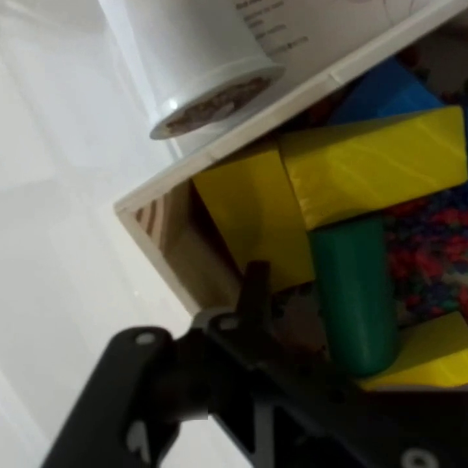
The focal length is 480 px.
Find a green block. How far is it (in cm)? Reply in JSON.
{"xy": [356, 295], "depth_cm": 17.6}
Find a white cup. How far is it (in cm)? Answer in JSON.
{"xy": [197, 65], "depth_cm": 14.0}
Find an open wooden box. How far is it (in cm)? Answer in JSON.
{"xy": [158, 189], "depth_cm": 13.4}
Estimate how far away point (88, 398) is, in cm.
9.3
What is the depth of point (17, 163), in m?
0.190
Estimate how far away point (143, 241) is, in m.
0.132
